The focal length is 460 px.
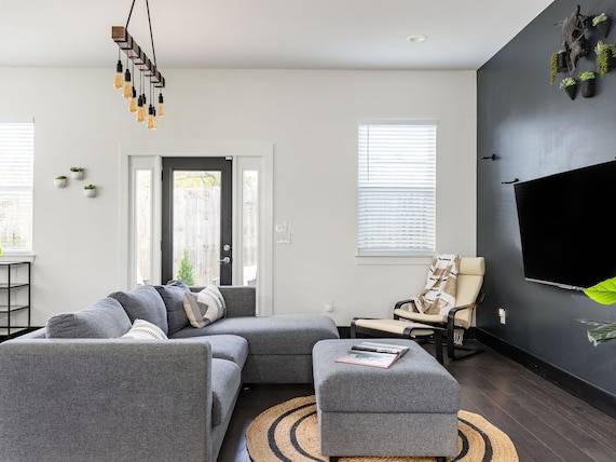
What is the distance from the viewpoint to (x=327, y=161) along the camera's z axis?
5.06 meters

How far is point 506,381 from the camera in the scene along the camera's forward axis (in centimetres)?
361

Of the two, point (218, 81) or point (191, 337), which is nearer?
point (191, 337)

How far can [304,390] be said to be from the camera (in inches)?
133

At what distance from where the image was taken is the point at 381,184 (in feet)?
16.8

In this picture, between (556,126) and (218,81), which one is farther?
(218,81)

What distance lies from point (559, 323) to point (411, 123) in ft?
8.57

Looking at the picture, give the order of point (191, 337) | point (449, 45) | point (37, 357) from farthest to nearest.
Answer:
point (449, 45) > point (191, 337) > point (37, 357)

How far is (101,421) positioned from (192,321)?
5.25 feet

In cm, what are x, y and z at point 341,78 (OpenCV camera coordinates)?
(37, -170, 507)

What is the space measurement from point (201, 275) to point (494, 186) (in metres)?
3.25

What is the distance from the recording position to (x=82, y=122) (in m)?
5.01

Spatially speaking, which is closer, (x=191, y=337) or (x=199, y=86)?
(x=191, y=337)

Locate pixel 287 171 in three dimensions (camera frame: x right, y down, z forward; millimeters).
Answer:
(-225, -661, 5045)

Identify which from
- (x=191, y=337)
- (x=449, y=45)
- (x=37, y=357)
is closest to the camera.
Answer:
(x=37, y=357)

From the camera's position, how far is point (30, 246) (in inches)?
197

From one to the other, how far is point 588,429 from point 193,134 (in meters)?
4.36

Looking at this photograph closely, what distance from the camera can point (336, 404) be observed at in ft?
7.37

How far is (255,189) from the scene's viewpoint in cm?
508

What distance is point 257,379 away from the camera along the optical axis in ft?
11.2

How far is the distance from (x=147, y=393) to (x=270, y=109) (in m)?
3.70

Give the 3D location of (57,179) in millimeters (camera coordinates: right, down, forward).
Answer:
(-2680, -549, 4917)

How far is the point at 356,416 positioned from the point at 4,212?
4.62 meters
